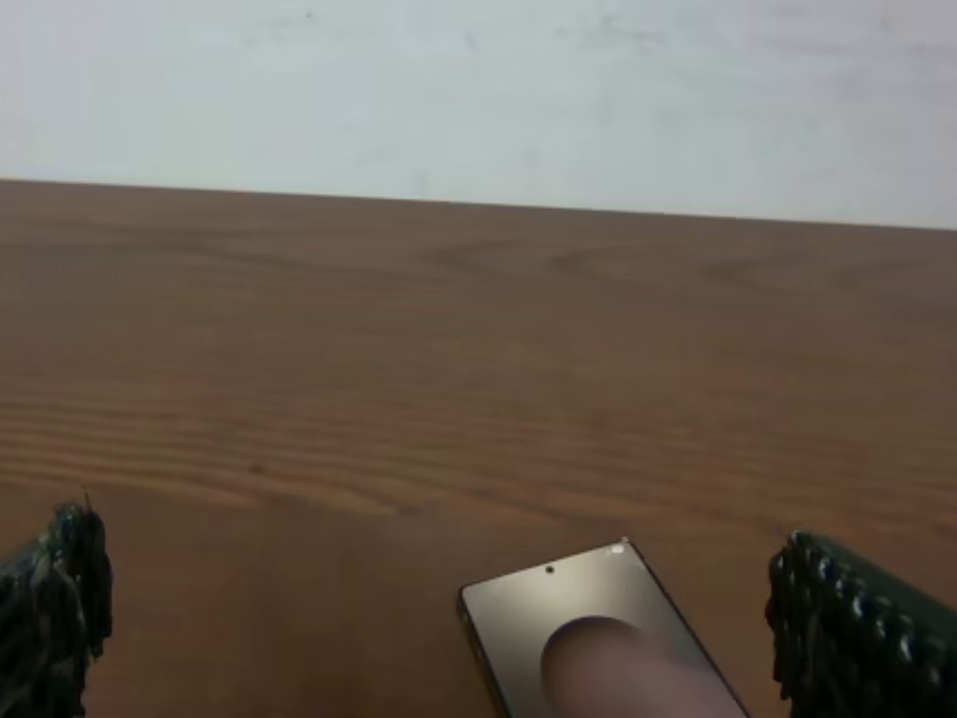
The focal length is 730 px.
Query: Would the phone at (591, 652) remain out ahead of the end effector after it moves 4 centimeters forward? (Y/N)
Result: Y
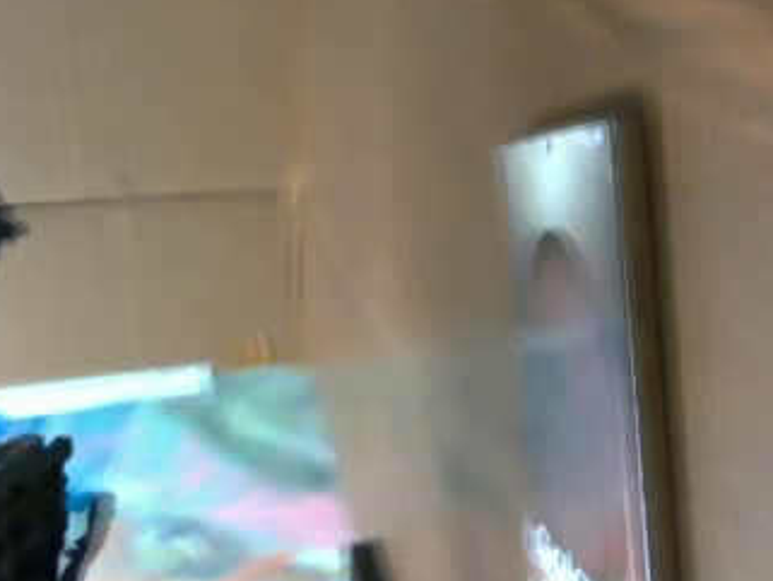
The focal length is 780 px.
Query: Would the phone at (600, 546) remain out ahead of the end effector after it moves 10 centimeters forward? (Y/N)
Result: N
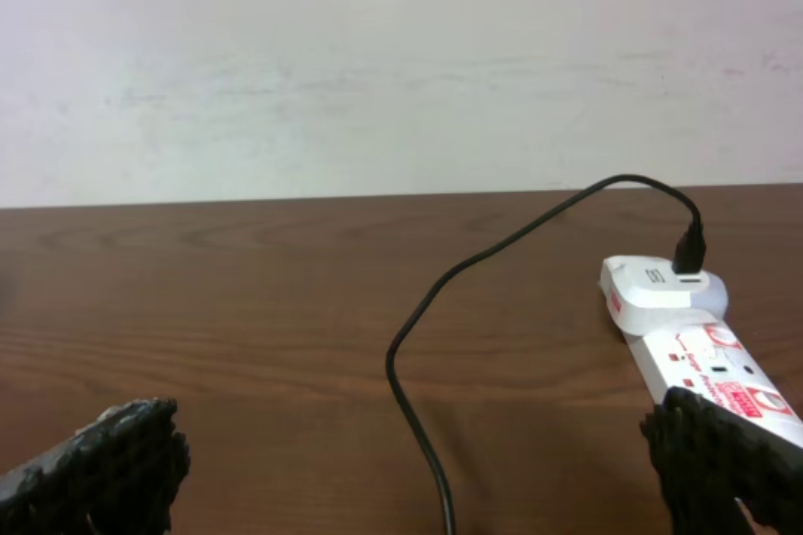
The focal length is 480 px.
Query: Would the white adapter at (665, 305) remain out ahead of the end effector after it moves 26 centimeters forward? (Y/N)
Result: N
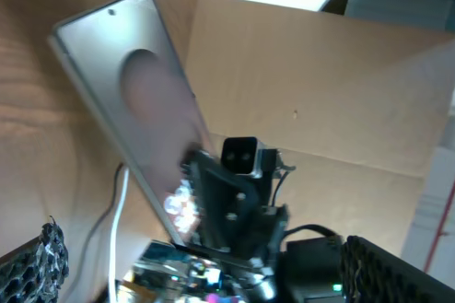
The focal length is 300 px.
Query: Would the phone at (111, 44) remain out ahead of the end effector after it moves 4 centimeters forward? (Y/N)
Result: Y
